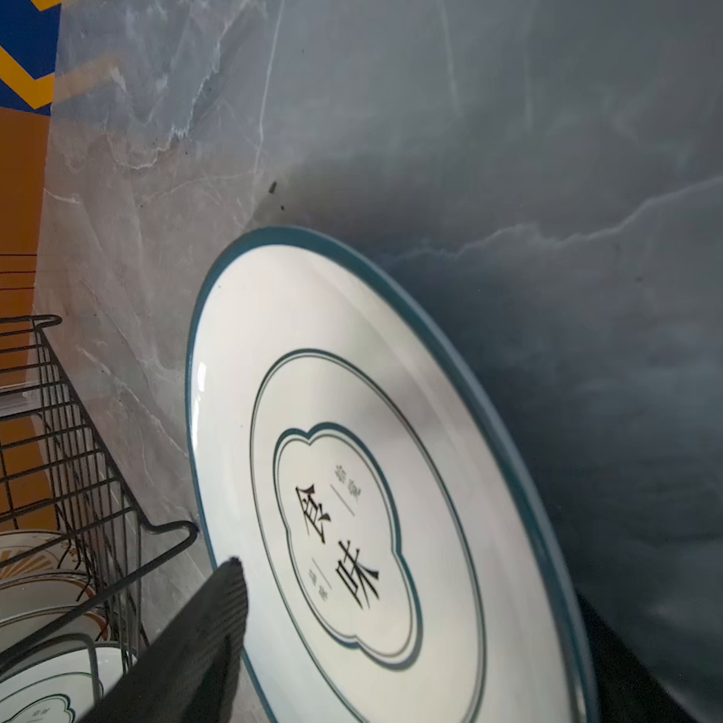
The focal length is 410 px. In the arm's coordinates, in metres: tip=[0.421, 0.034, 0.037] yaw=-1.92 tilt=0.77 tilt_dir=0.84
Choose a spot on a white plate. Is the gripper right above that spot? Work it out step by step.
White plate: pixel (368, 498)
Going straight down, the gripper lands at: (426, 549)
Offset right in the image ≈ -0.023 m
Offset up in the image ≈ 0.004 m
Image right, in the arm's axes = (cos(yaw), sin(yaw)) = (cos(-1.92), sin(-1.92)) = (-0.342, -0.940)
Image up, in the arm's axes = (-sin(yaw), cos(yaw)) = (0.940, -0.342)
Move = offset right · image right + offset up · image up = -0.023 · (-0.342, -0.940) + 0.004 · (0.940, -0.342) = (0.012, 0.020) m
Target = tip + move = (0.421, 0.034) + (0.012, 0.020) = (0.433, 0.054) m
Distance to move = √(0.012² + 0.020²) = 0.023 m
Lined up (within 0.02 m)? 0.023 ≥ 0.02, so no
